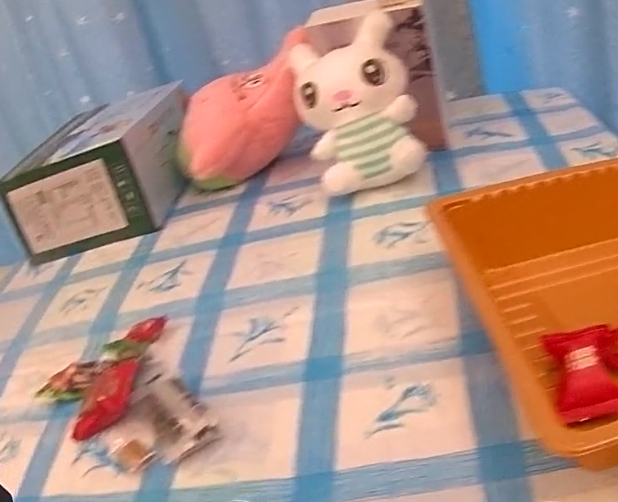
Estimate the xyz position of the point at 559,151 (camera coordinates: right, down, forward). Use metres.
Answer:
(0.276, -0.121, 0.649)

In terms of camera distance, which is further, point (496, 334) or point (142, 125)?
point (142, 125)

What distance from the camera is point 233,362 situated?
0.487m

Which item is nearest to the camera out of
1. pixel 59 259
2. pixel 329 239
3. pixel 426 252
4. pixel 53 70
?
pixel 426 252

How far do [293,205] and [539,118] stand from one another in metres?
0.336

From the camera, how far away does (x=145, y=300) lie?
1.991ft

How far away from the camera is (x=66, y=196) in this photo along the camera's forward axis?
0.732 m

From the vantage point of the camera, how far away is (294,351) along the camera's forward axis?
1.564 feet

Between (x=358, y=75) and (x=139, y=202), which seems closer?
(x=358, y=75)

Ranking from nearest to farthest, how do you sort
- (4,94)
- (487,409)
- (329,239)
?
(487,409) → (329,239) → (4,94)

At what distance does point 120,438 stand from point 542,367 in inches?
12.47

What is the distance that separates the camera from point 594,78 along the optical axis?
81.9cm

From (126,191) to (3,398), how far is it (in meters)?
0.286

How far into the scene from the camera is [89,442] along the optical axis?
45.5 centimetres

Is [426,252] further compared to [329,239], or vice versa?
[329,239]

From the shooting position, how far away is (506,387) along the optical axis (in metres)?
0.381

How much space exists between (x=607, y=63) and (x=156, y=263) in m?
0.672

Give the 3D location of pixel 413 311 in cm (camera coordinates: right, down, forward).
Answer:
(8.2, 4.7, 47.9)

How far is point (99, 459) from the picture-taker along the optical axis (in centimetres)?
43.5

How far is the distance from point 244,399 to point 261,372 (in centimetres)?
2.8

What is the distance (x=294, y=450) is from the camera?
38.9cm

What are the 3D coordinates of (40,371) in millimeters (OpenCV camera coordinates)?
(-269, 107, 563)

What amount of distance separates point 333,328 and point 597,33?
620 mm
